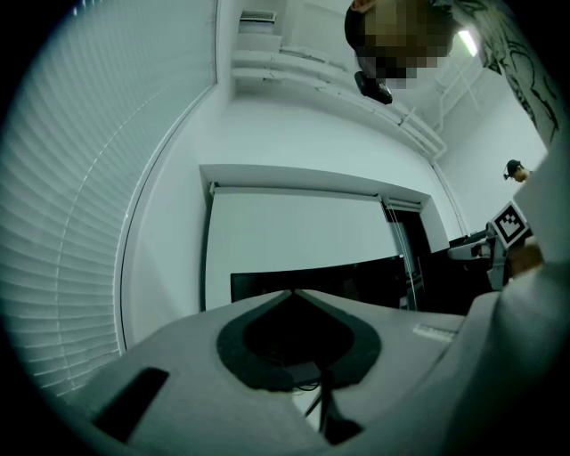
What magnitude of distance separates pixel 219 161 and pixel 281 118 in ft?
2.33

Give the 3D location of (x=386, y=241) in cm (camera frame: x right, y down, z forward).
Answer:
(73.1, 10.9, 86.3)

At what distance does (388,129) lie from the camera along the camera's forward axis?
5.009 feet

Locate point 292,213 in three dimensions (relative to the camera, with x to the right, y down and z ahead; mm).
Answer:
(31, -82, 788)

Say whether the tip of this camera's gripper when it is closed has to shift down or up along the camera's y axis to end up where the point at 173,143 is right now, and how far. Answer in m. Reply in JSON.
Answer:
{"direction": "up", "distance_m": 0.369}

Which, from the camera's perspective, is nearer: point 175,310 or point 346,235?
point 175,310

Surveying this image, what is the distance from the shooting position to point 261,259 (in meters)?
0.66

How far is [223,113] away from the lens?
84.9cm

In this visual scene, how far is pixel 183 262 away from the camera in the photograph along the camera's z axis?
48.6cm

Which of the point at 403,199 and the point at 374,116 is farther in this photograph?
the point at 374,116

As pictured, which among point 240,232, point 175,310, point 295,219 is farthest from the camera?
point 295,219

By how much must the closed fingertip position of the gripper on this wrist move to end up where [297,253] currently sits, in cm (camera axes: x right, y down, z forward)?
(4.4, 8.6, 59.3)

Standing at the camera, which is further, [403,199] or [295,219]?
[403,199]

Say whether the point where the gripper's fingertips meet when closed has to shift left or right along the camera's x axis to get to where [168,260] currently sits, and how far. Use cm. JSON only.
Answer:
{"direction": "left", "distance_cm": 43.8}

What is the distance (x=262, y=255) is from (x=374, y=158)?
1.19 m

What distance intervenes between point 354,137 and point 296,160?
2.655 feet

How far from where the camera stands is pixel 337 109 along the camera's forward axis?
4.368 ft

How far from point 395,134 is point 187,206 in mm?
2760

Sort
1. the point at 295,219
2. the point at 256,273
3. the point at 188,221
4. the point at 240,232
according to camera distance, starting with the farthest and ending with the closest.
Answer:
1. the point at 295,219
2. the point at 240,232
3. the point at 188,221
4. the point at 256,273

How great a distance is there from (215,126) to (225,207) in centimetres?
61.5

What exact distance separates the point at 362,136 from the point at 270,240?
1382mm

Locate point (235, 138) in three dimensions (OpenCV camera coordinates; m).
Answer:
(-0.331, -0.569, 0.740)

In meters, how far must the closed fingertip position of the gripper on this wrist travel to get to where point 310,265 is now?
0.61

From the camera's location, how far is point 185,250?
20.32 inches

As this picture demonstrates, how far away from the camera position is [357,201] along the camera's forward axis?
0.94 metres

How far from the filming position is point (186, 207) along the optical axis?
1.734 ft

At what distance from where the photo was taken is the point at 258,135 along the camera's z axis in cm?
78.8
